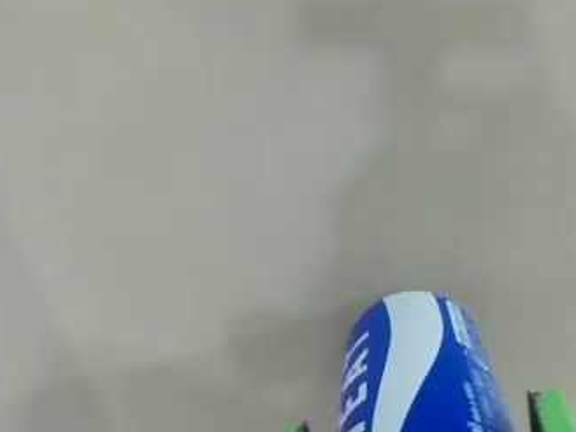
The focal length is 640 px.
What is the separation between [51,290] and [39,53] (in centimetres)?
8.8

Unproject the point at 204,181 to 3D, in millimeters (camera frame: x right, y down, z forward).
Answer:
(-30, -12, 226)

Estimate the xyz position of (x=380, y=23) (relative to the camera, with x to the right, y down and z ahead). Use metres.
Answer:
(0.031, -0.068, 0.217)

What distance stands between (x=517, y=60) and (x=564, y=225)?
0.217 feet

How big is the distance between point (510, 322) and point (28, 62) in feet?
0.68

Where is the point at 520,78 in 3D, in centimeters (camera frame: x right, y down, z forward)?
(8.4, -5.2, 21.9)

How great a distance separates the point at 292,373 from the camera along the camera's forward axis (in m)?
0.24

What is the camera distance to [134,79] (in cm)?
22.0

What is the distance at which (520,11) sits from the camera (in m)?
0.21

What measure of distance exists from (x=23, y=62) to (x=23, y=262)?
74mm

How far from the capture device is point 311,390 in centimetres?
23.8

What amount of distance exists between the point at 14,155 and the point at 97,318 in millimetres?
69

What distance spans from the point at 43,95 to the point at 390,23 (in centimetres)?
12.8

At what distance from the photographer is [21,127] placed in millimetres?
222

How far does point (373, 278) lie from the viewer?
231 mm

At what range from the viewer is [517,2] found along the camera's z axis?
214 millimetres

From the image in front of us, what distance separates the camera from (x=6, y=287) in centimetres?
23.2

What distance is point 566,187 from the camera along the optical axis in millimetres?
225
